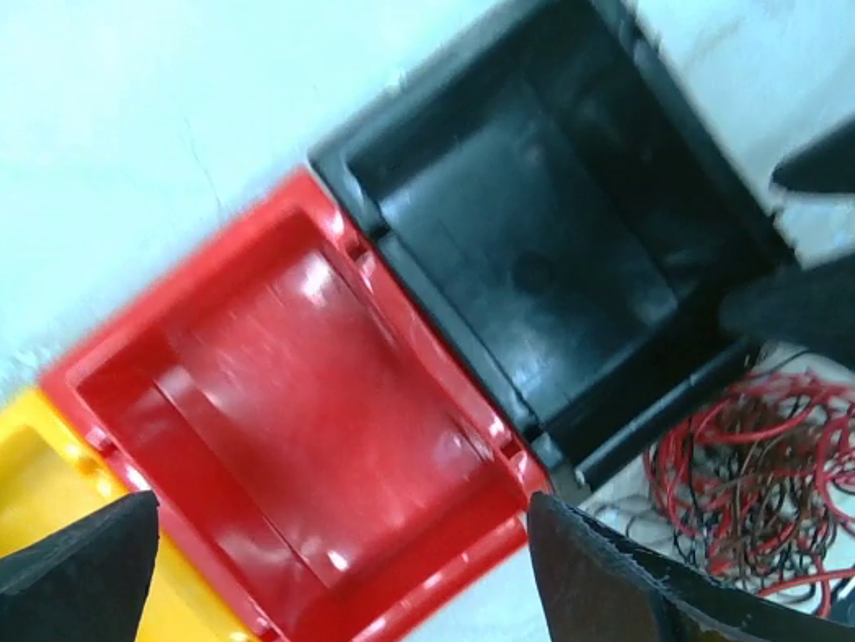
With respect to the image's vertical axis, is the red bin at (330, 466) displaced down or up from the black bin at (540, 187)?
down
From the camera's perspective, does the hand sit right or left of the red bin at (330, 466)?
right
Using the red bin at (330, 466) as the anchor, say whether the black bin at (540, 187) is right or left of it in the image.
right
